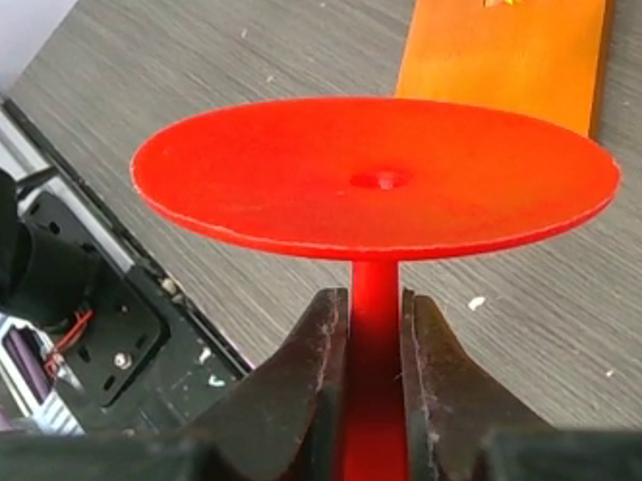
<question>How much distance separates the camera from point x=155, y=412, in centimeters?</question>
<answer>49.5 centimeters</answer>
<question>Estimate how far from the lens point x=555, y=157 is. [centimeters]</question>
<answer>12.4 centimeters</answer>
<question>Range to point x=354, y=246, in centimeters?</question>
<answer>9.9 centimeters</answer>
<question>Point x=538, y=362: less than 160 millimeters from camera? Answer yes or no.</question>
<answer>No</answer>
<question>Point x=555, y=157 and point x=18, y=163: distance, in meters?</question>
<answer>0.625 meters</answer>
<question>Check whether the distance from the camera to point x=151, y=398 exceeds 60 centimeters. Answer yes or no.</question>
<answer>No</answer>
